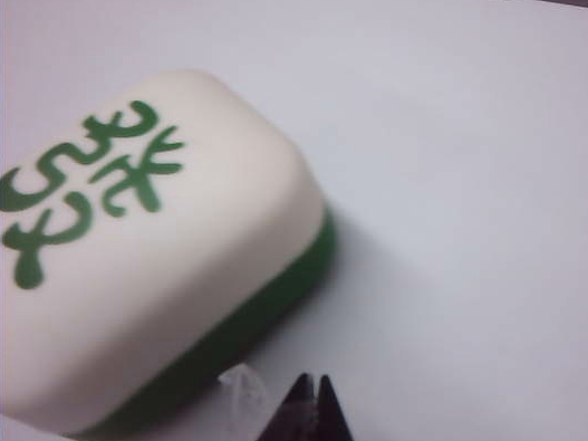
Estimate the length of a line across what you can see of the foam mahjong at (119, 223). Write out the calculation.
Real size ≈ 9.3 cm
Opposite edges: (68, 128), (206, 383)
Apparent size = sqrt((206 - 68)^2 + (383 - 128)^2) = 290 px
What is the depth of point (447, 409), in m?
0.148
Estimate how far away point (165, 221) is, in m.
0.133
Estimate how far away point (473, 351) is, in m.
0.157
